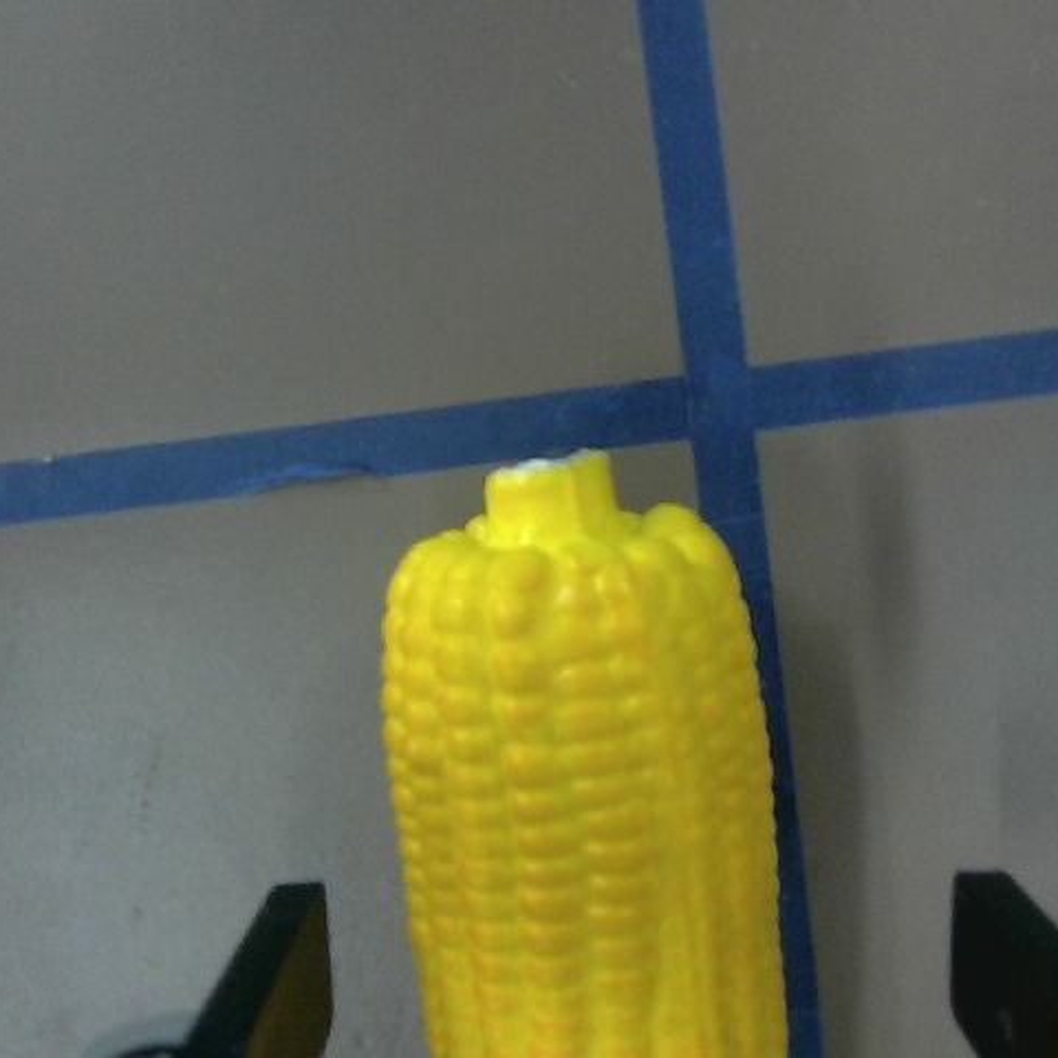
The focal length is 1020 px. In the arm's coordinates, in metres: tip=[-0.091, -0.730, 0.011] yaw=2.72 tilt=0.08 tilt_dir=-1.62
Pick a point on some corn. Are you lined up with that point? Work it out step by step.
Corn: pixel (580, 748)
Where the gripper would land: (633, 900)
Gap right in the image: about -0.007 m
Gap up in the image: about 0.034 m
Image right, in the arm's axes = (cos(yaw), sin(yaw)) = (cos(2.72), sin(2.72)) = (-0.912, 0.409)
Image up, in the arm's axes = (-sin(yaw), cos(yaw)) = (-0.409, -0.912)
Move = gap right * image right + gap up * image up = -0.007 * (-0.912, 0.409) + 0.034 * (-0.409, -0.912) = (-0.008, -0.034) m
Goal = tip + move = (-0.091, -0.730) + (-0.008, -0.034) = (-0.099, -0.764) m
Distance to move = sqrt((-0.008)^2 + (-0.034)^2) = 0.035 m
Lined up (within 0.02 m)? 0.035 >= 0.02, so no
